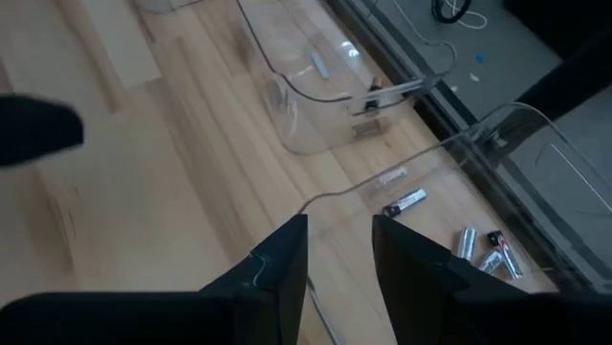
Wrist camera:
1. Please tell me whether pixel column 101, row 281 or pixel column 112, row 98 is farther from the camera.
Probably pixel column 112, row 98.
2. Depth to pixel column 302, row 202, please.
31.0 cm.
3. Which of pixel column 432, row 58 and pixel column 46, row 184 is at the front, depth-wise?
I'd say pixel column 46, row 184.
4. Taking depth into account, what's the distance between pixel column 112, row 98 and pixel column 432, row 58?
Just about 38.4 cm.
5. Range to pixel column 145, row 152?
About 30.3 cm.
6. From where this photo was taken, how far away is pixel column 324, row 312?
The depth is 27.1 cm.
